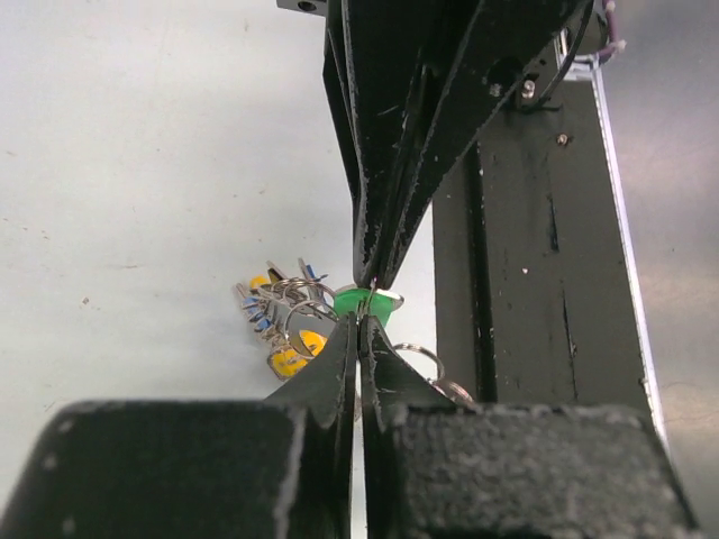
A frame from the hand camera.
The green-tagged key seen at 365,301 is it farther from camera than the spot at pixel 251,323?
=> no
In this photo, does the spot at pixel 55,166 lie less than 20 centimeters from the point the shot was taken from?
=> no
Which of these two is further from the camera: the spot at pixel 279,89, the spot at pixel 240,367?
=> the spot at pixel 279,89
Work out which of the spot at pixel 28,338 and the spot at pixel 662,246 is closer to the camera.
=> the spot at pixel 28,338
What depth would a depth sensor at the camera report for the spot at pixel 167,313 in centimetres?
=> 30.8 centimeters
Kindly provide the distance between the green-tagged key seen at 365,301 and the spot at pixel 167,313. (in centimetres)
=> 20.8 centimeters
